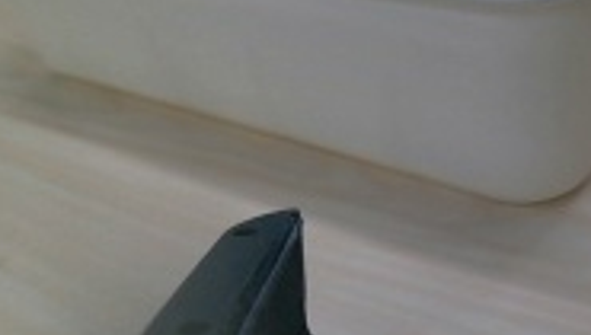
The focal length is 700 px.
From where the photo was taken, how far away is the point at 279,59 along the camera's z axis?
0.240m

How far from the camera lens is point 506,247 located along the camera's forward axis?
20.3 centimetres

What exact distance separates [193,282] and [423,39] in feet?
0.420

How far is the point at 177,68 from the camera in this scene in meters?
0.286

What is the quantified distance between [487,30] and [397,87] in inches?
1.63

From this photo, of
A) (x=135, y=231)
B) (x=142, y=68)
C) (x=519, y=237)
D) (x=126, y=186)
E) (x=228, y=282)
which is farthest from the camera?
(x=142, y=68)

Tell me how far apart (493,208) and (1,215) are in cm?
18.2

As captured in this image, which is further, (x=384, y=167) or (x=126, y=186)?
(x=126, y=186)

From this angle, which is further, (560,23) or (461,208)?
(461,208)

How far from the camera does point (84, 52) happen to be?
327mm

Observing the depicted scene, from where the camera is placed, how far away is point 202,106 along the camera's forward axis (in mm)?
293

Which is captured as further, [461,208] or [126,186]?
[126,186]

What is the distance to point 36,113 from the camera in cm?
34.0

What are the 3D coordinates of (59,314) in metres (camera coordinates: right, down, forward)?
(-0.072, 0.046, 0.230)

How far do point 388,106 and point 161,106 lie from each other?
0.131 meters

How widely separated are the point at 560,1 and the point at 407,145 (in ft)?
0.249

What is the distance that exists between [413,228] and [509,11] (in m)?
0.079

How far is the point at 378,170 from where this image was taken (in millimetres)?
247

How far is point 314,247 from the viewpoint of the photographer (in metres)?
0.225

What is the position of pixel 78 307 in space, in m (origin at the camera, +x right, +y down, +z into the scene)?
(-0.066, 0.044, 0.230)

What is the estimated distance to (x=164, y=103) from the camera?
0.320m

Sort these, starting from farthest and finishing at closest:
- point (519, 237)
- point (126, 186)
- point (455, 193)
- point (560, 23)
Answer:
point (126, 186) > point (455, 193) > point (519, 237) > point (560, 23)

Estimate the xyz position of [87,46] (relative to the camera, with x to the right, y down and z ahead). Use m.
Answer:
(-0.085, -0.051, 0.320)
